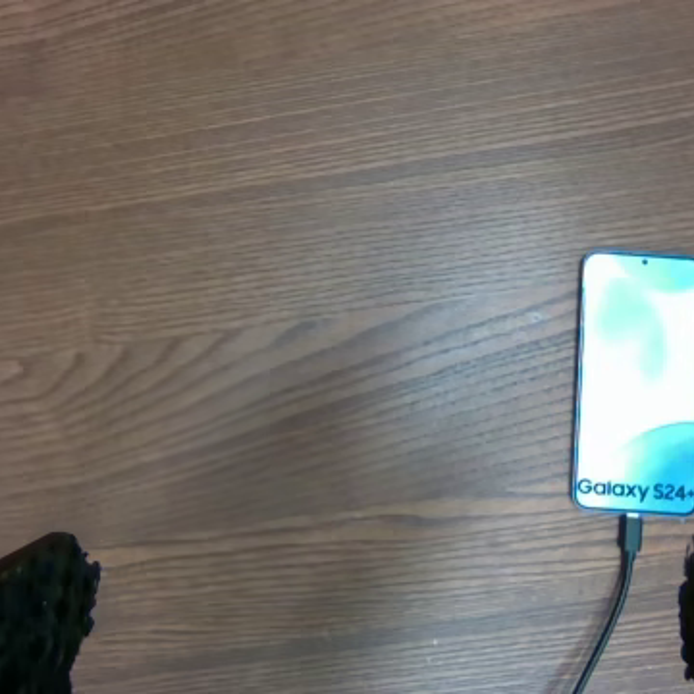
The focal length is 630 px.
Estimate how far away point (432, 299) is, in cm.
39.5
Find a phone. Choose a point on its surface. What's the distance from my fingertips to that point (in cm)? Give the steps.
Where the fingertips would meet: at (388, 569), depth ≈ 9.5 cm
Phone: at (644, 288), depth ≈ 38.6 cm
Forward = object depth - fingertip depth = 38.6 - 9.5 = 29.1 cm
Right of the fingertips ≈ 15.5 cm
Down from the fingertips ≈ -7.1 cm
Straight-line distance = √(forward² + right² + down²) = √(29.1² + 15.5² + (-7.1)²) = 33.7 cm
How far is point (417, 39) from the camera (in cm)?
41.1
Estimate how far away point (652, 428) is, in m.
0.379
